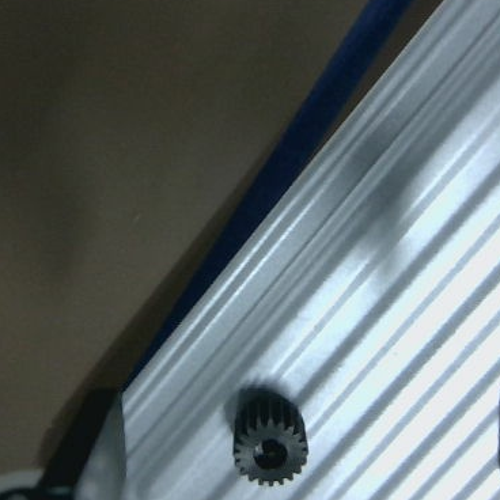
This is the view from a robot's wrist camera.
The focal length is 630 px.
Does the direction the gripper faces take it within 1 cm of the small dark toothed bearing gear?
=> no
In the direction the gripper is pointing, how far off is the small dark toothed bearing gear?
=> 1.9 cm
